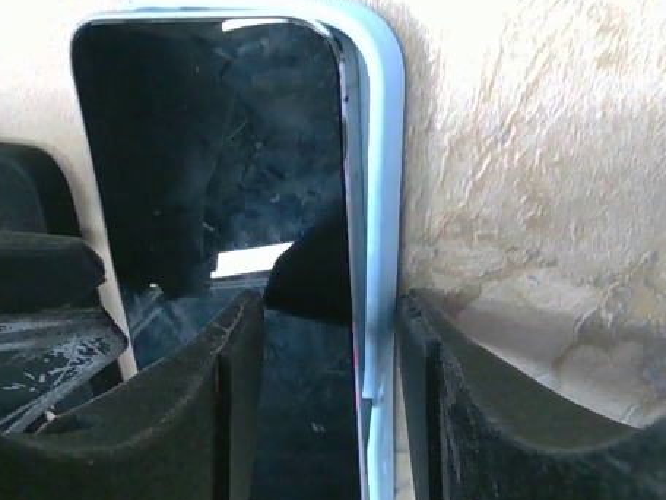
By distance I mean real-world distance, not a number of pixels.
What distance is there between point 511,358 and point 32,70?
0.524 ft

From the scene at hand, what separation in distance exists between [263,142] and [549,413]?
0.08 m

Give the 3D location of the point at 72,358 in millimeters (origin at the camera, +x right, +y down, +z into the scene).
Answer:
(-62, 26, 153)

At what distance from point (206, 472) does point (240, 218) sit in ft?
0.24

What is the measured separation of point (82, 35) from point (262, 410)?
103 mm

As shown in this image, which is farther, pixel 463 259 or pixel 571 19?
pixel 463 259

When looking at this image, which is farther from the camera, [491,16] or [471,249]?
[471,249]

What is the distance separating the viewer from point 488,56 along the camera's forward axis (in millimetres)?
117

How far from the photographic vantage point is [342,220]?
135mm

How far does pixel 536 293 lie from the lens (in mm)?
133

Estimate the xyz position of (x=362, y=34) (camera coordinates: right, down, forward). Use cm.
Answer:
(0.6, -4.1, 12.1)

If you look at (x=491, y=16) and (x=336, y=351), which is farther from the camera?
(x=336, y=351)

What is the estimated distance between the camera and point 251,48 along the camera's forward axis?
12.8 centimetres

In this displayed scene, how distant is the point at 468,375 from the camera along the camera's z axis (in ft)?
0.30

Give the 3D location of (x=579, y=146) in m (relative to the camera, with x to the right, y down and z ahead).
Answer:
(0.045, -0.019, 0.116)

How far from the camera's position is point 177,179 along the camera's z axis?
0.15 metres

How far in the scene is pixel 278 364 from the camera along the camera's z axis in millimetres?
161

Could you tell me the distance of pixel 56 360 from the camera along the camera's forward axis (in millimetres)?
151

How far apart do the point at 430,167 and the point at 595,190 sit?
0.110 ft

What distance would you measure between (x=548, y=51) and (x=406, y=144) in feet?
0.11

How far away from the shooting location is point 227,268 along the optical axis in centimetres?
15.6

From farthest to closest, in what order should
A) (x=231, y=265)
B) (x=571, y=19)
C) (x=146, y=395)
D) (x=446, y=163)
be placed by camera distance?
(x=231, y=265)
(x=446, y=163)
(x=571, y=19)
(x=146, y=395)

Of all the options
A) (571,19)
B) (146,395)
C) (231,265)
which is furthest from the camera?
(231,265)
